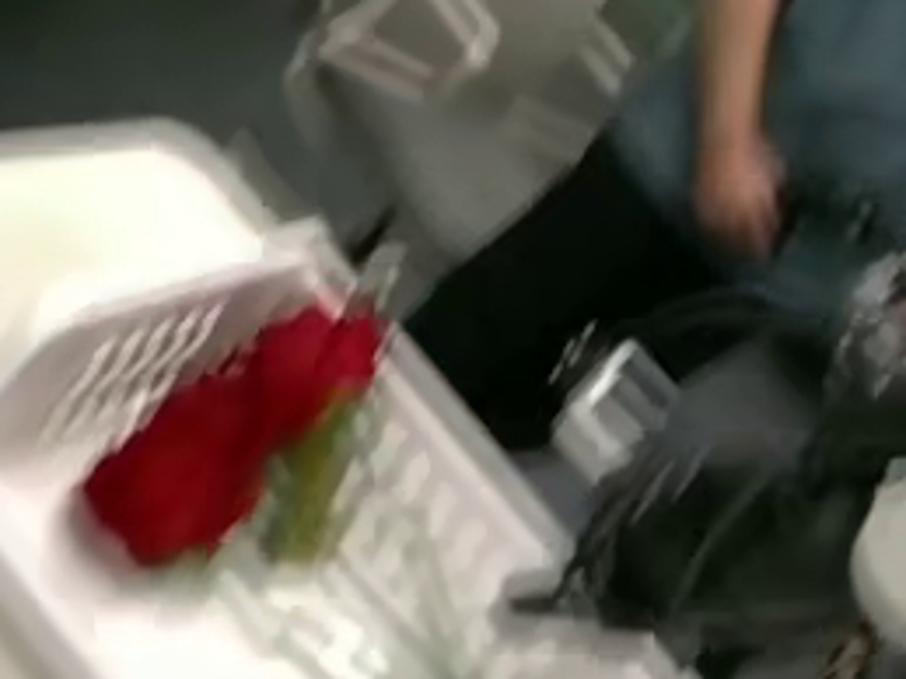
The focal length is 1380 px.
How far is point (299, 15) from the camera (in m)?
3.591
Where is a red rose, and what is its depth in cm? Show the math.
Location: (299, 369)
Edge pixels: (281, 321), (338, 401)
Size in the image = sqrt((338 - 281)^2 + (401 - 321)^2) = 98 px
Physical size ≈ 5.5 cm
Depth = focal length * physical size / size in the image = 1380 * 5.5 / 98 = 77.4 cm
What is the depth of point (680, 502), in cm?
65.9
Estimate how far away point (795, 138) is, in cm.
165.2
